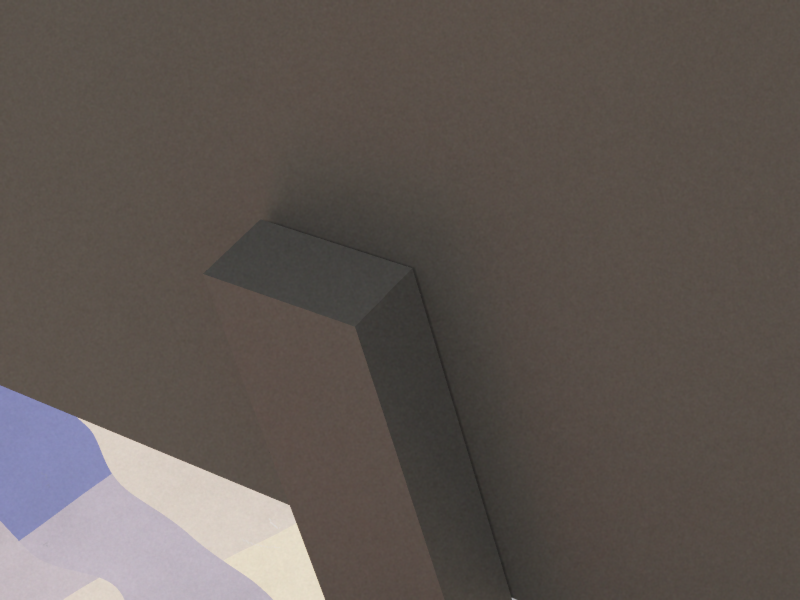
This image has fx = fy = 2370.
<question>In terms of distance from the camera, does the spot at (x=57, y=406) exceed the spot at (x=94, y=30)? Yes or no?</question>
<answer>Yes</answer>
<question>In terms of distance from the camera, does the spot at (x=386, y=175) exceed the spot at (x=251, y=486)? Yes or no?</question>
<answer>No</answer>
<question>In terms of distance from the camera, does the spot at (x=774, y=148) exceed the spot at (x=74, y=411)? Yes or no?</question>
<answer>No</answer>
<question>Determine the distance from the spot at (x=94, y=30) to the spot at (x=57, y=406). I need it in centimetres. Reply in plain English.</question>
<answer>Taking depth into account, the spot at (x=94, y=30) and the spot at (x=57, y=406) are 21.1 cm apart.</answer>
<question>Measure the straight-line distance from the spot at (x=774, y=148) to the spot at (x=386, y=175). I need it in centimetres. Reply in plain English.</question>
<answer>The 3D distance between the spot at (x=774, y=148) and the spot at (x=386, y=175) comes to 13.0 cm.</answer>
